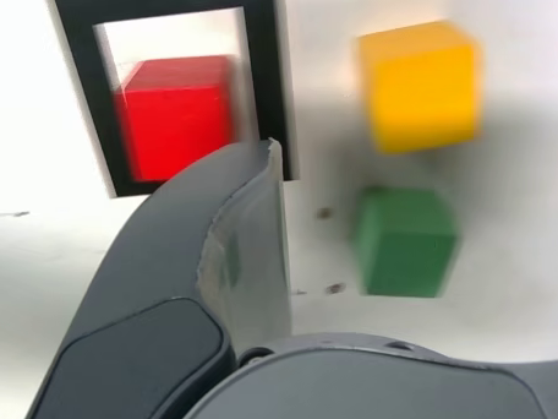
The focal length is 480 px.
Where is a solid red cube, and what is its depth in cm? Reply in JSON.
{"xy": [173, 99], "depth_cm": 18.3}
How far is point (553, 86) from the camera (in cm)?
22.4
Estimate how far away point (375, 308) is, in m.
0.297
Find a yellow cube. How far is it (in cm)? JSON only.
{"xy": [420, 69], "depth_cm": 18.5}
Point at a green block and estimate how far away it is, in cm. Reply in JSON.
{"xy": [406, 234], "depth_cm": 21.6}
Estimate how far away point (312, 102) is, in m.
0.226
